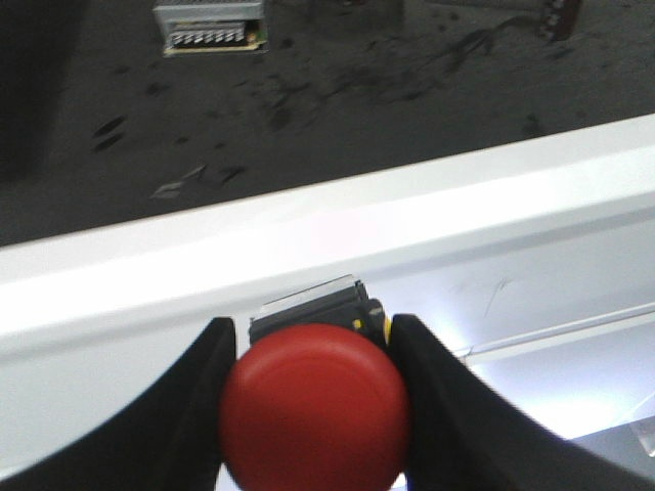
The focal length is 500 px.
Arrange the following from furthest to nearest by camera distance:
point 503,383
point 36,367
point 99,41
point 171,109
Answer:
point 503,383
point 99,41
point 171,109
point 36,367

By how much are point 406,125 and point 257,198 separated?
0.15 metres

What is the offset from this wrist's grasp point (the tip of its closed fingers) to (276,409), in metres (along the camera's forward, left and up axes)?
(-0.028, 0.007, -0.004)

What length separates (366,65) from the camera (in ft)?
1.48

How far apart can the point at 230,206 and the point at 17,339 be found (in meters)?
0.14

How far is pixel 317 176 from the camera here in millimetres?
367

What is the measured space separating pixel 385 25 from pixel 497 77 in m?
0.13

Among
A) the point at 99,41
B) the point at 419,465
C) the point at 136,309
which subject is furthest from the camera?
the point at 99,41

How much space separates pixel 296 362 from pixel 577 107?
38.5 centimetres

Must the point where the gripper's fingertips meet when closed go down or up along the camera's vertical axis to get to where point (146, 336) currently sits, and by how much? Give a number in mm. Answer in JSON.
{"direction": "down", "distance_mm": 40}

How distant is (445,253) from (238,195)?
146 mm

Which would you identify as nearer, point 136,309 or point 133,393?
point 136,309

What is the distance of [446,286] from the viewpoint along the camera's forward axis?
363 mm

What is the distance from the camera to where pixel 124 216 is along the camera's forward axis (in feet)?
1.16

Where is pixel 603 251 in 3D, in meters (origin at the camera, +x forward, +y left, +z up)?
(0.377, -0.212, -0.020)

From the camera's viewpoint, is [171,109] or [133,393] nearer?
[133,393]

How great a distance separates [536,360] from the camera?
534mm

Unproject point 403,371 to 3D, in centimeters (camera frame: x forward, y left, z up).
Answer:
(10.2, -1.8, -3.0)

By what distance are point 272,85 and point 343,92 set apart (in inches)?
2.46

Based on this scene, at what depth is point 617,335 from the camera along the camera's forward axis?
531 millimetres

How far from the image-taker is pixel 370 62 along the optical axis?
0.45 metres

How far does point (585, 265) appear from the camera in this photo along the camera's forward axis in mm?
390

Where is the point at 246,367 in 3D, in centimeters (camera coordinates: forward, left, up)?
(9.7, 1.3, -2.8)

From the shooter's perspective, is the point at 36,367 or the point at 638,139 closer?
the point at 36,367

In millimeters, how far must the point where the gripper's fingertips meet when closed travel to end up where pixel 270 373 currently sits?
27

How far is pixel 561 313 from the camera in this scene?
1.483 feet

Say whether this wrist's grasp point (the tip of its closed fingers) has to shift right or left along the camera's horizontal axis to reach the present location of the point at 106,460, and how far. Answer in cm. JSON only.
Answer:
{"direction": "left", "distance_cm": 2.7}
